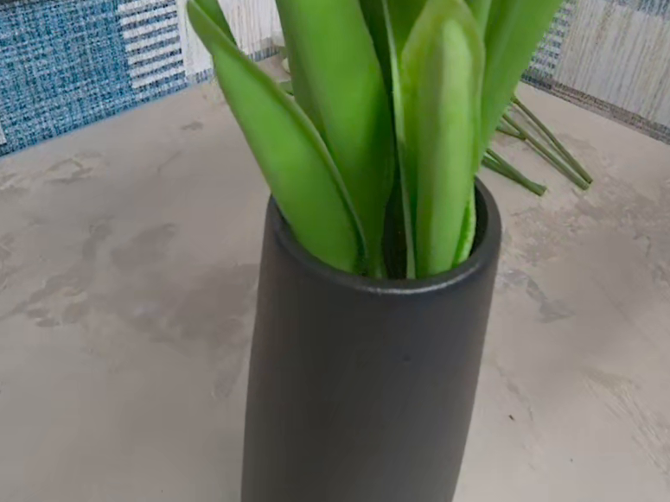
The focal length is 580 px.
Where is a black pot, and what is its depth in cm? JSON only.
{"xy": [362, 348], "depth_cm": 15.9}
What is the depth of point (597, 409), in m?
0.381
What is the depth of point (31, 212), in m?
0.492
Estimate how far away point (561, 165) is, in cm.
60.0
